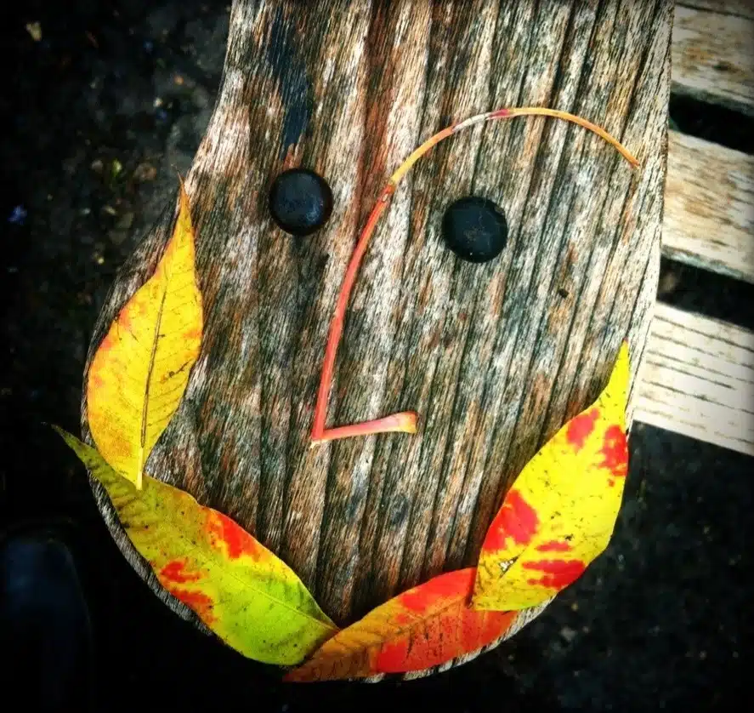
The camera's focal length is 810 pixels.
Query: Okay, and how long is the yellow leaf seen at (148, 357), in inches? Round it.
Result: It's about 2 inches long.
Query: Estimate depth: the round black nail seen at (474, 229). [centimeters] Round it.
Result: I'd say 17 centimeters.
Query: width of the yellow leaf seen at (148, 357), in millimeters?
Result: Approximately 19 millimeters.
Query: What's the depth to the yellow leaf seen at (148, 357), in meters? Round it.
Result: That's 0.16 meters.
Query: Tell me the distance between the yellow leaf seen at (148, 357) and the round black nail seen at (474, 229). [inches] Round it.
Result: approx 3 inches
